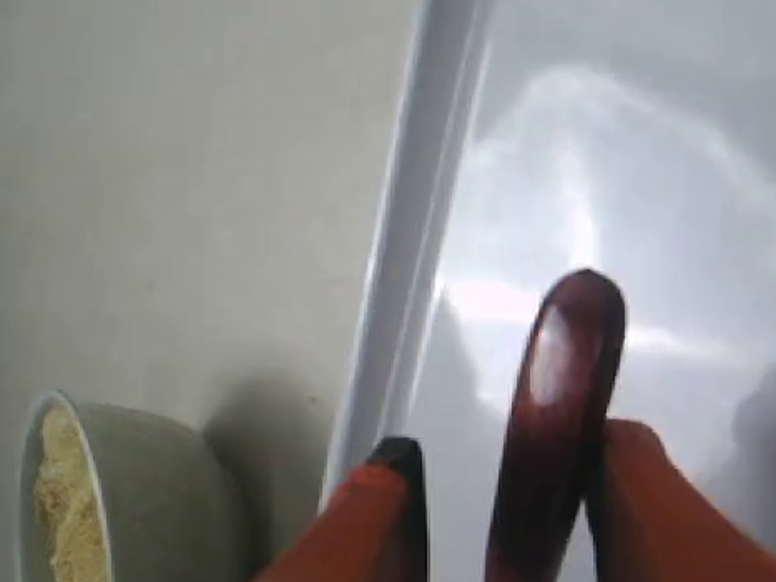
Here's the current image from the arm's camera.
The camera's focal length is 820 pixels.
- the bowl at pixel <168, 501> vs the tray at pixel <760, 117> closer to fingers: tray
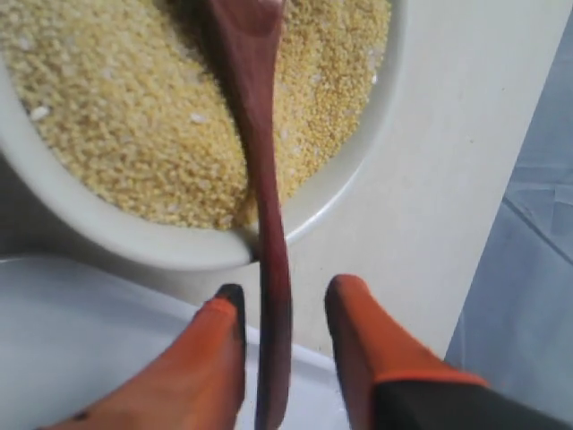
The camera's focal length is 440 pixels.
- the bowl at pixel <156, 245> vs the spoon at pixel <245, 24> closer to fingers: bowl
